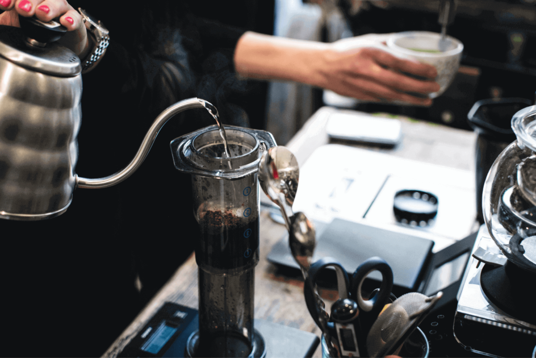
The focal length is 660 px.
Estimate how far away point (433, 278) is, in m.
0.84
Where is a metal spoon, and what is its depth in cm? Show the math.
Location: (280, 179)
Endpoints: (274, 147), (289, 230)
Apparent size = √((289 − 274)² + (230 − 147)²) = 84 px
True size ≈ 7.5 cm
Depth = focal length × true size ÷ apparent size = 660 × 7.5 ÷ 84 = 58.9 cm
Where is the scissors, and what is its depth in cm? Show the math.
Location: (375, 297)
Endpoints: (361, 346), (377, 256)
Apparent size = √((377 − 361)² + (346 − 256)²) = 91 px
True size ≈ 8.6 cm
Depth = focal length × true size ÷ apparent size = 660 × 8.6 ÷ 91 = 62.4 cm
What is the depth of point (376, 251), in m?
0.84
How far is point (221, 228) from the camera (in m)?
0.64
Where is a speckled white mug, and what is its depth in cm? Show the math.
Location: (429, 53)
Endpoints: (392, 34), (457, 68)
Apparent size = √((457 − 392)² + (68 − 34)²) = 73 px
True size ≈ 11.2 cm
Depth = focal length × true size ÷ apparent size = 660 × 11.2 ÷ 73 = 101.3 cm
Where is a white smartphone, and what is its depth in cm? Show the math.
Location: (364, 128)
Endpoints: (327, 123), (401, 133)
Apparent size = √((401 − 327)² + (133 − 123)²) = 75 px
True size ≈ 14.9 cm
Depth = focal length × true size ÷ apparent size = 660 × 14.9 ÷ 75 = 131.1 cm
